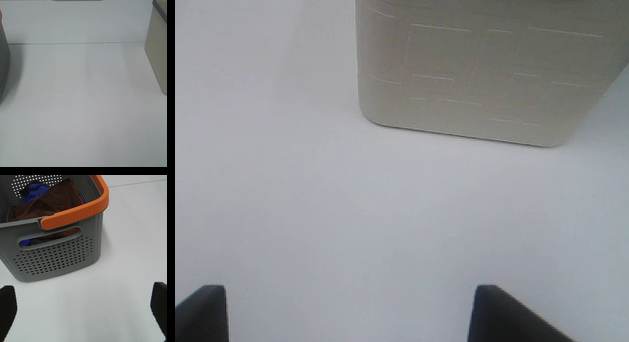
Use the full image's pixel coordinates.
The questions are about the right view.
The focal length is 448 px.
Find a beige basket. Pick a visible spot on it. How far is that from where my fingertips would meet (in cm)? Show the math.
Where the fingertips would meet: pixel (348, 317), depth ≈ 12.0 cm
Beige basket: pixel (483, 73), depth ≈ 34.6 cm
Ahead = object depth − fingertip depth = 34.6 − 12.0 = 22.6 cm
Right of the fingertips ≈ 10.3 cm
Down from the fingertips ≈ -12.8 cm
Distance = √(ahead² + right² + down²) = √(22.6² + 10.3² + (-12.8)²) = 27.9 cm
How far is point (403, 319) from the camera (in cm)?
32.0
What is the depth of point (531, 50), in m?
0.321
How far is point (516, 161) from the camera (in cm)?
40.5
